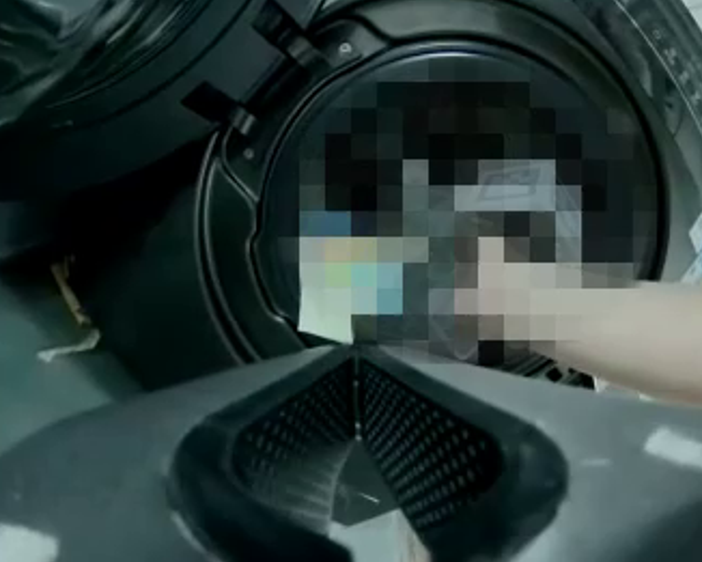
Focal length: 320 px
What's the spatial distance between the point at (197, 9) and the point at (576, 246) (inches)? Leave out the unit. 15.1
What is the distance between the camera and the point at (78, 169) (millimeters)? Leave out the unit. 203
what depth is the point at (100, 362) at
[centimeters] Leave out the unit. 42.5
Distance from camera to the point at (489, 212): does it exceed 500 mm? no
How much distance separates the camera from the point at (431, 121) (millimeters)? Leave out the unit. 260
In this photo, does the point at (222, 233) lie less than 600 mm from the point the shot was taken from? yes
